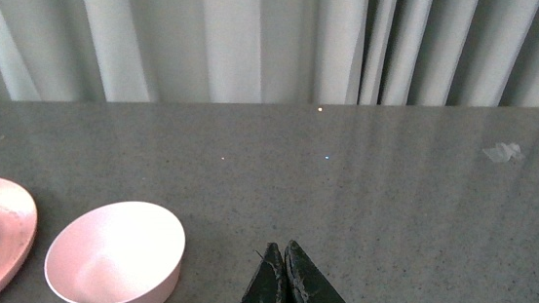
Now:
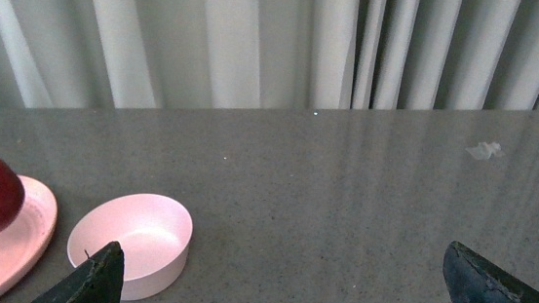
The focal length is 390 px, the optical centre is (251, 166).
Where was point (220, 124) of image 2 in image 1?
[218, 120]
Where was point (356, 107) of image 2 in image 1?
[364, 101]
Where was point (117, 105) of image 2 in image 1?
[108, 98]
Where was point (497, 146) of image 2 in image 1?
[516, 148]
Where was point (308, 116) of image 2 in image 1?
[312, 112]
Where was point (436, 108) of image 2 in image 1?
[448, 104]
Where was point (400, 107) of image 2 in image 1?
[410, 103]
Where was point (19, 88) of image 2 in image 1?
[5, 79]
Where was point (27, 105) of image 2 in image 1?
[13, 98]
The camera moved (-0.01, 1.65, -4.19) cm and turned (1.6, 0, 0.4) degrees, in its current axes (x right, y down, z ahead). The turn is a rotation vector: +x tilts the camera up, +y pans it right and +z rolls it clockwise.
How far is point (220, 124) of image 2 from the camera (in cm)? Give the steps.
Same point in image 1: (218, 120)
Lens distortion: small
Without the rotation = (218, 120) rotated by (-1.6, 0, -0.4) degrees = (218, 131)
Parallax in y = 131 - 124 = 7 px, too small to triangulate
Estimated depth ~ 68.3 cm
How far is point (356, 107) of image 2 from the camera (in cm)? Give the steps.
Same point in image 1: (364, 101)
Lens distortion: small
Without the rotation = (364, 101) rotated by (-1.6, 0, -0.4) degrees = (363, 111)
Parallax in x = 363 - 356 = 7 px, too small to triangulate
Estimated depth ~ 70.9 cm
